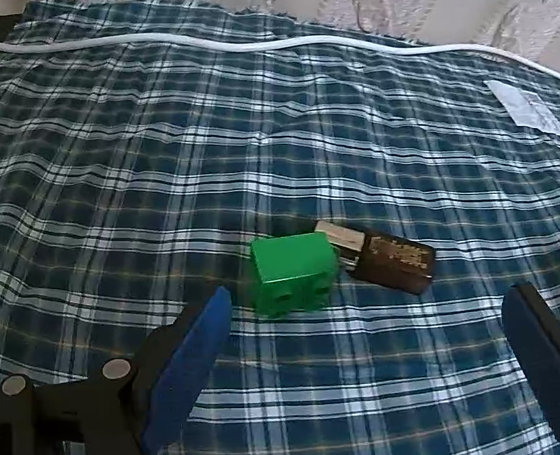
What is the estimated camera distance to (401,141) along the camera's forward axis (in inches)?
10.19

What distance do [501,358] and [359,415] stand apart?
77 millimetres

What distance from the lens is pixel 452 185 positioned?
23.8cm

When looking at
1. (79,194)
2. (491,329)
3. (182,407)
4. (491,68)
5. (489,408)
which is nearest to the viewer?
(182,407)

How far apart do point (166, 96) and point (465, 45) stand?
315 millimetres

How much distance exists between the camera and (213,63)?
285 millimetres

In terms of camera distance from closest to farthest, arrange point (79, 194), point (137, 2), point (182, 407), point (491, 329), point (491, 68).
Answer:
point (182, 407) < point (491, 329) < point (79, 194) < point (137, 2) < point (491, 68)

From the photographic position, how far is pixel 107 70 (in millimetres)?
264

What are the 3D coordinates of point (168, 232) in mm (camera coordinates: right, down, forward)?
(-54, 3, 189)

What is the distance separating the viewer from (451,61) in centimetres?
36.4

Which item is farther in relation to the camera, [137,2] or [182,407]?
[137,2]

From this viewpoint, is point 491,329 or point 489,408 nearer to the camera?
point 489,408

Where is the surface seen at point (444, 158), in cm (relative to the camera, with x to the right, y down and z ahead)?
(11.1, -4.6, 25.3)

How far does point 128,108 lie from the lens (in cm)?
24.1

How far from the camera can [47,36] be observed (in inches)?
11.20

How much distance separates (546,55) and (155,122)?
44.2cm

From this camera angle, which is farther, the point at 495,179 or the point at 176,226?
the point at 495,179

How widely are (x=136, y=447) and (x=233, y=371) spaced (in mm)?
96

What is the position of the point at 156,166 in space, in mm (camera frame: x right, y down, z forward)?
(-69, -32, 214)

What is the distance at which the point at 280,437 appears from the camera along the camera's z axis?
138 mm

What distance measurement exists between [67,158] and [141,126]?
0.05 m

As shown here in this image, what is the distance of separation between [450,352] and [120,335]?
14.4 cm

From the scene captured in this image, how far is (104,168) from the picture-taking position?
0.681 ft
